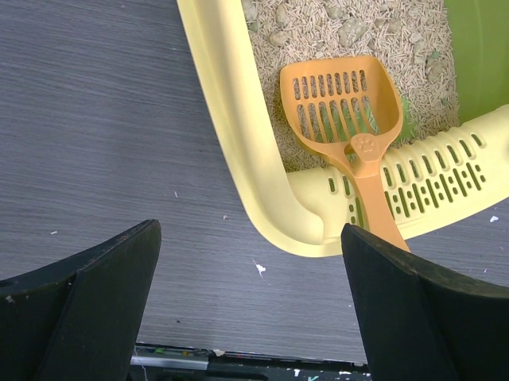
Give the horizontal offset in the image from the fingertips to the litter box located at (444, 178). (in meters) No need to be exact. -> 0.16 meters right.
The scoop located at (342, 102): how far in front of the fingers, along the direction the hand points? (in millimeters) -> 192 millimeters.
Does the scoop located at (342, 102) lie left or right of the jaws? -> Right.
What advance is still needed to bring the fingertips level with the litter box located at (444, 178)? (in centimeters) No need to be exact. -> 9 centimeters.
